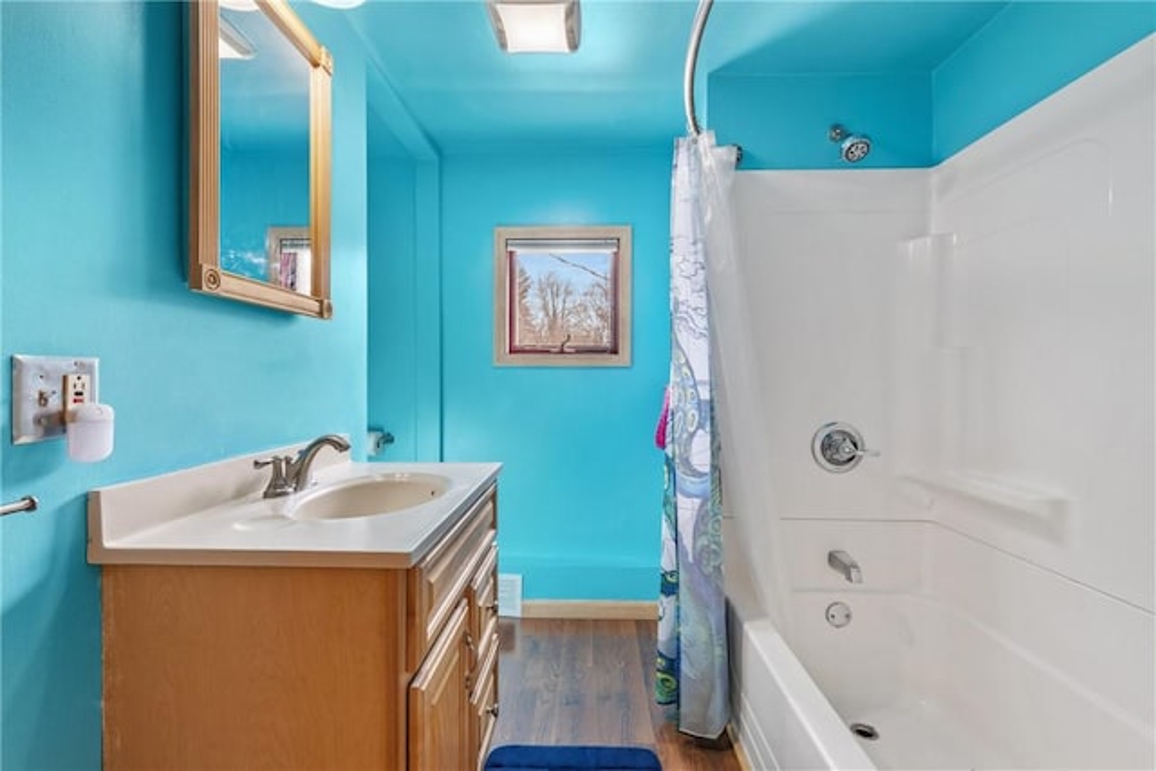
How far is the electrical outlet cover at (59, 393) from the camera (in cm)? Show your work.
Opposite edges: (44, 355), (44, 440)
Real size ~ 12.0 cm
Apparent size = 440 - 355 = 85 px
Focal length ~ 560 px
Depth = focal length * real size / apparent size = 560 * 12.0 / 85 = 79.1 cm
